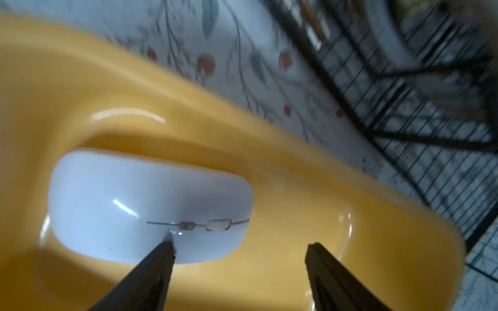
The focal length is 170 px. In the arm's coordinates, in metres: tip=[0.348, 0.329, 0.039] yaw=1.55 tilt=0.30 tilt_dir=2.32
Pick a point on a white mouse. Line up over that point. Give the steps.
White mouse: pixel (122, 199)
Spot straight below the gripper: (240, 241)
Gap right in the picture ≈ -0.057 m
Gap up in the picture ≈ 0.033 m
Picture right, in the arm's axes = (cos(yaw), sin(yaw)) = (cos(1.55), sin(1.55)) = (0.021, 1.000)
Picture up, in the arm's axes = (-sin(yaw), cos(yaw)) = (-1.000, 0.021)
Move = gap right × picture right + gap up × picture up = -0.057 × (0.021, 1.000) + 0.033 × (-1.000, 0.021) = (-0.034, -0.056) m
Target = tip + move = (0.348, 0.329) + (-0.034, -0.056) = (0.314, 0.273) m
Length of the move = √((-0.034)² + (-0.056)²) = 0.066 m
Lined up before the move (within 0.02 m)? 0.066 ≥ 0.02, so no
